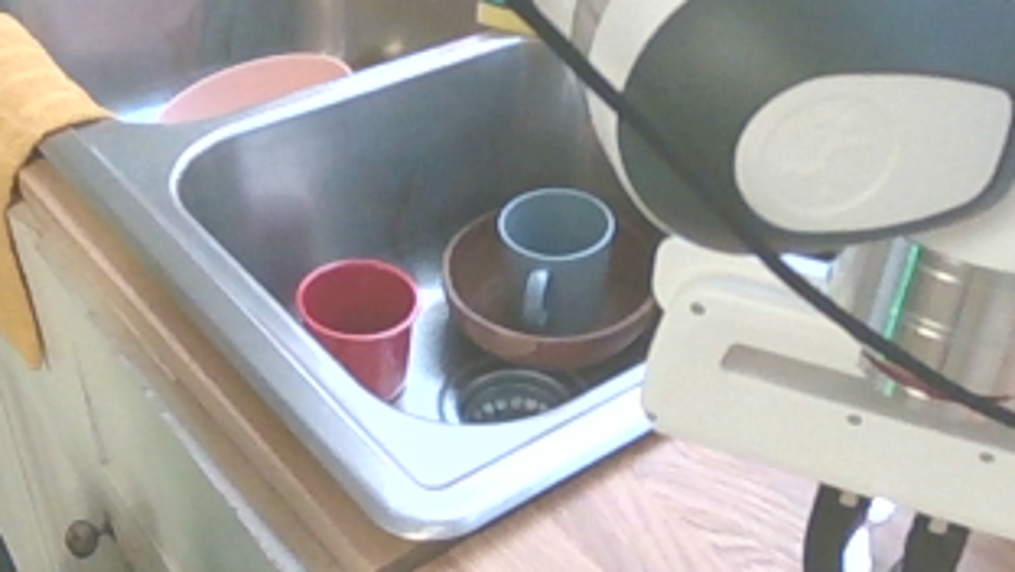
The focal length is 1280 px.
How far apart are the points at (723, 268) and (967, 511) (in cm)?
11.8
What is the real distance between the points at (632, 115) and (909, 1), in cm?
6.9
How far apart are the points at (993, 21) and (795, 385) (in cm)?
17.3
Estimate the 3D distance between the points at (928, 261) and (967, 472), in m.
0.101
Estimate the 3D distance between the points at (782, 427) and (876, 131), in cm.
17.3
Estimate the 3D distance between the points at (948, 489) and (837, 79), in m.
0.200
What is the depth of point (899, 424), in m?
0.433
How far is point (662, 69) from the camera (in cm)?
30.5
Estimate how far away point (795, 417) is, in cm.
45.0
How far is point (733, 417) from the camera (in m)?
0.461
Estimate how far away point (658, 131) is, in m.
0.311
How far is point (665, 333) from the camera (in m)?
0.454
